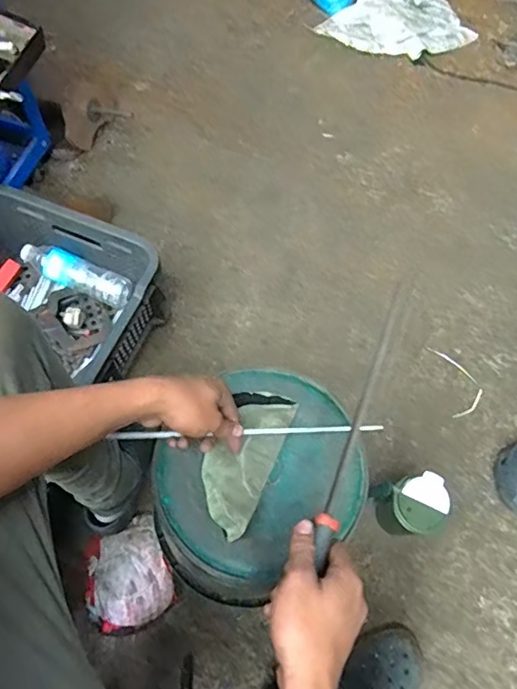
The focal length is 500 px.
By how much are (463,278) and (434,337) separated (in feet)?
0.565

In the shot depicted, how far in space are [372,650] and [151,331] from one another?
65.7 cm

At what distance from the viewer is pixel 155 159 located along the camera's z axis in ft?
3.936

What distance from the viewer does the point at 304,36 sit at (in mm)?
1447

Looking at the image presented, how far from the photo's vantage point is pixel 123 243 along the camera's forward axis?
886 mm

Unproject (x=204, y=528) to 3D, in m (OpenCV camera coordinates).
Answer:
(-0.060, 0.206, 0.563)

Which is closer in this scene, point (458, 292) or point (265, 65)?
point (458, 292)

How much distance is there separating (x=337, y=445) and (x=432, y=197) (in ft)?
2.763

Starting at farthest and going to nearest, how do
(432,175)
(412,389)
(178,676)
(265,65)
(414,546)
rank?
(265,65), (432,175), (412,389), (414,546), (178,676)

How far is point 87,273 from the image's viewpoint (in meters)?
0.937

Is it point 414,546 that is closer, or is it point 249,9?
point 414,546

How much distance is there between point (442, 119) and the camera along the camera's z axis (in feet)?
4.315

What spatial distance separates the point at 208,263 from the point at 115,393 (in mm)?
691

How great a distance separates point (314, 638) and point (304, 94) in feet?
4.336

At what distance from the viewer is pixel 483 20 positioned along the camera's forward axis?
4.819 feet

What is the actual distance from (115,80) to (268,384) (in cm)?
100.8

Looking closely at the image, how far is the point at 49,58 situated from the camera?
1.352 metres

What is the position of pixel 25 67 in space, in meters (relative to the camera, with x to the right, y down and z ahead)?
(-0.376, -0.448, 0.815)

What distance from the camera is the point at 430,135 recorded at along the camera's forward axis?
50.64 inches

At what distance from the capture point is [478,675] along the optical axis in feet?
2.596

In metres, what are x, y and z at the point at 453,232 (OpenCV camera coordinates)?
(0.458, -0.265, 1.188)

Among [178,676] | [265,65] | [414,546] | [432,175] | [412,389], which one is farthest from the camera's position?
[265,65]

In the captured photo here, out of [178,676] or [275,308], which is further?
[275,308]
